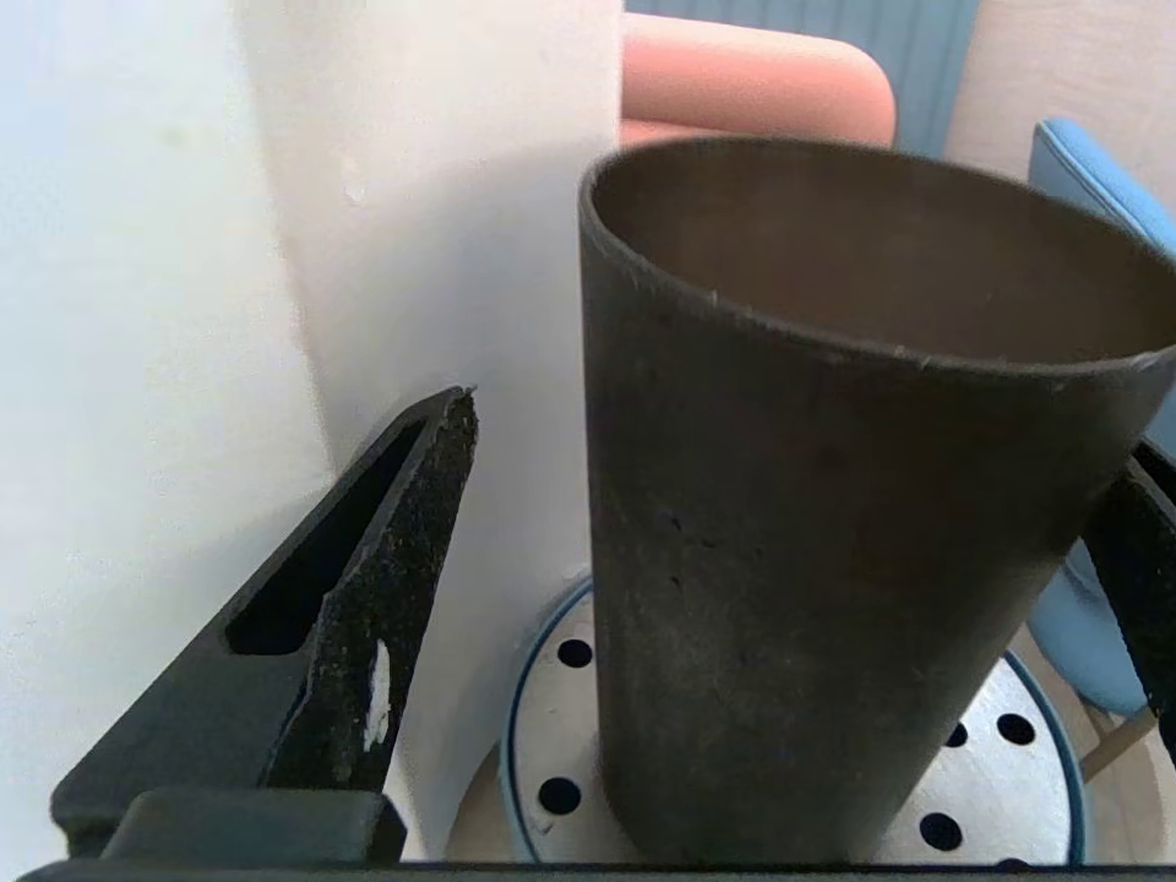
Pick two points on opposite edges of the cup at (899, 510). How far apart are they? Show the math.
Actual size ~ 11.1 cm
Edges: (889, 151), (908, 796)
Apparent size = sqrt((908 - 889)**2 + (796 - 151)**2) = 645 px
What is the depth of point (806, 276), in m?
0.148
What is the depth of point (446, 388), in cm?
14.0
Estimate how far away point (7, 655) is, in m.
0.116
